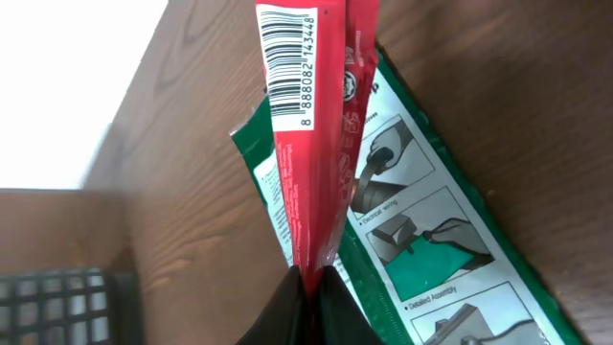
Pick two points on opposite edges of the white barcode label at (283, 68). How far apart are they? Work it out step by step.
Actual size ≈ 1.4 cm
Edge pixels: (265, 68), (314, 68)
Size in pixels = 314 - 265 = 49 px
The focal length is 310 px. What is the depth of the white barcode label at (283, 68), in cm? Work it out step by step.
Distance = focal length * actual size / size in pixels = 310 * 1.4 / 49 = 8.9 cm
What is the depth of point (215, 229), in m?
0.30
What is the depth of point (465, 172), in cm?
14.8
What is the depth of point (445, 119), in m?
0.15
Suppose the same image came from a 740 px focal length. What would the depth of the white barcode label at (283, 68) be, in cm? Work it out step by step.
Distance = focal length * actual size / size in pixels = 740 * 1.4 / 49 = 21.1 cm
